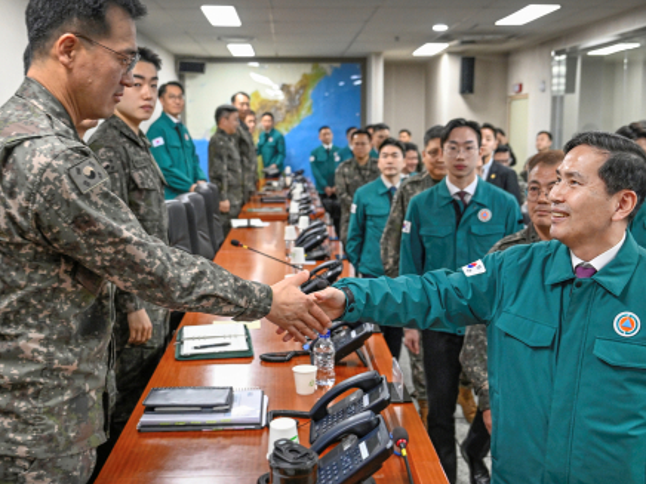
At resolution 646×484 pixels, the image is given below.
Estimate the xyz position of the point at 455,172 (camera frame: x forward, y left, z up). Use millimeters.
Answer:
(3127, -611, 319)

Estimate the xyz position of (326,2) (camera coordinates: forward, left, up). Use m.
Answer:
(8.16, -0.05, 2.83)

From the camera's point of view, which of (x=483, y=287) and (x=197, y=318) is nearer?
(x=483, y=287)

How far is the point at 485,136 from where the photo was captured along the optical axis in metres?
7.17

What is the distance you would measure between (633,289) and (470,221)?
64.9 inches

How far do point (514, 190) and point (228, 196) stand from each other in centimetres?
340

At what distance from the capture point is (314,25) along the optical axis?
10.1 metres

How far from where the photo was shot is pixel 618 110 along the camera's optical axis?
9195 millimetres

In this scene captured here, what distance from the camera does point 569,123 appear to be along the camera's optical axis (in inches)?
413

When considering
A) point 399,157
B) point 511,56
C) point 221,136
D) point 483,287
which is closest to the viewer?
point 483,287

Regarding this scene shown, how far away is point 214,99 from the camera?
48.1 ft

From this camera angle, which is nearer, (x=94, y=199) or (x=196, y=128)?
(x=94, y=199)

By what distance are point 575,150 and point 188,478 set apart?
1.18 meters

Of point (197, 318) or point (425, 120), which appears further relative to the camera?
point (425, 120)

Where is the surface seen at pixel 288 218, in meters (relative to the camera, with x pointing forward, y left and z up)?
(7.03, 0.36, 0.24)

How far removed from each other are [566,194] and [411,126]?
14.7 metres

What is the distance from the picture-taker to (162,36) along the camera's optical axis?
1135 centimetres

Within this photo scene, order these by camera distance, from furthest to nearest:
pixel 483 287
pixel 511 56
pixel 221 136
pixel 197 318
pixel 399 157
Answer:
pixel 511 56 > pixel 221 136 > pixel 399 157 > pixel 197 318 > pixel 483 287

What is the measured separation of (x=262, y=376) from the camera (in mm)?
2255

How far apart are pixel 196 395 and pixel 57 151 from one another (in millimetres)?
850

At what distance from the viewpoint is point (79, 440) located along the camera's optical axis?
1.50 meters

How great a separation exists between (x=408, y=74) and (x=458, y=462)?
43.6 ft

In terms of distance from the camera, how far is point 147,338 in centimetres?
253
